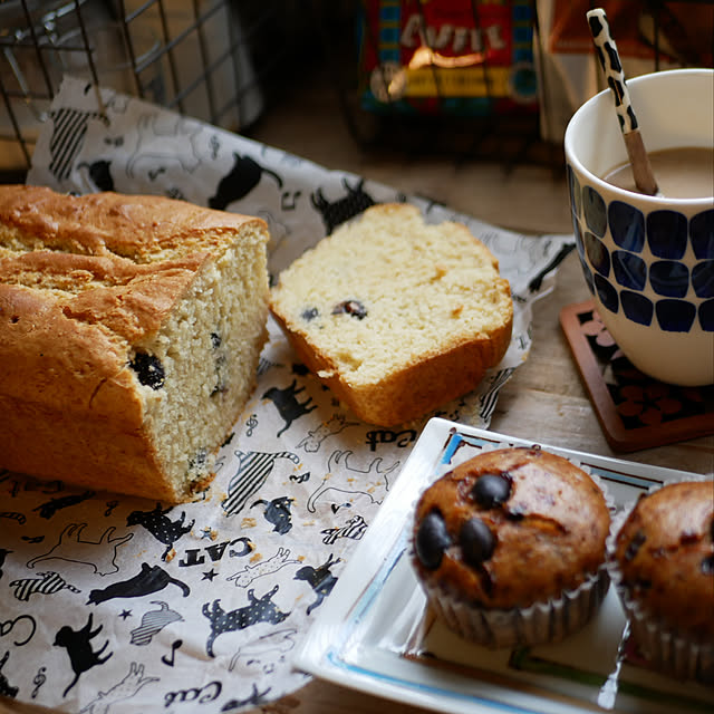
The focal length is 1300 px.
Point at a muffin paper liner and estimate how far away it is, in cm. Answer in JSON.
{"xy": [522, 619], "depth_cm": 39.9}
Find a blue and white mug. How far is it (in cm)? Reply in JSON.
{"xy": [647, 229], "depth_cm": 44.9}
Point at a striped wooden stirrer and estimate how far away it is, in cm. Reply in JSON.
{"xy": [623, 102], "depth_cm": 47.0}
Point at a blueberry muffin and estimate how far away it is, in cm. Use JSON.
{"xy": [513, 546], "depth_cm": 39.9}
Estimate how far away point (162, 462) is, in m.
0.492
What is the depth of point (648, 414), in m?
0.504
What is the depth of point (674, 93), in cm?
49.1
